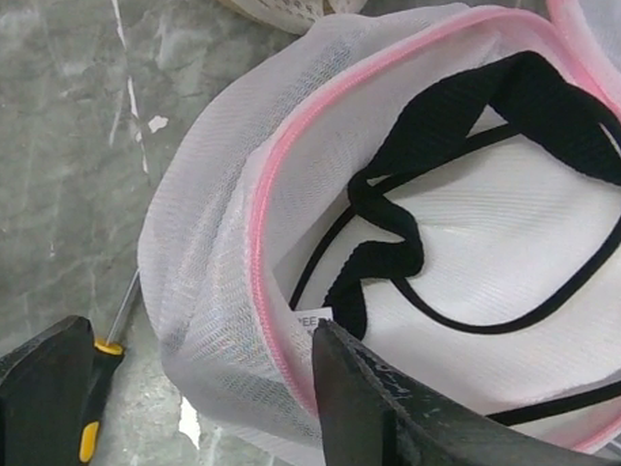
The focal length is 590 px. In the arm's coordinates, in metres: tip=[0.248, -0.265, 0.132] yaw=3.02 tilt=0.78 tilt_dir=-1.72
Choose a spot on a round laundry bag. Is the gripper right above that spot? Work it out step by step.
Round laundry bag: at (515, 216)
Where the gripper would land: (201, 314)
Offset right in the picture ≈ 0.096 m
Offset up in the picture ≈ 0.028 m
Picture right, in the arm's axes = (cos(yaw), sin(yaw)) = (cos(3.02), sin(3.02)) = (-0.993, 0.121)
Picture up, in the arm's axes = (-sin(yaw), cos(yaw)) = (-0.121, -0.993)
Move = offset right × picture right + offset up × picture up = 0.096 × (-0.993, 0.121) + 0.028 × (-0.121, -0.993) = (-0.099, -0.016) m
Goal = tip + move = (0.248, -0.265) + (-0.099, -0.016) = (0.149, -0.281) m
Distance to move = √((-0.099)² + (-0.016)²) = 0.100 m
Lined up (within 0.02 m)? 0.100 ≥ 0.02, so no
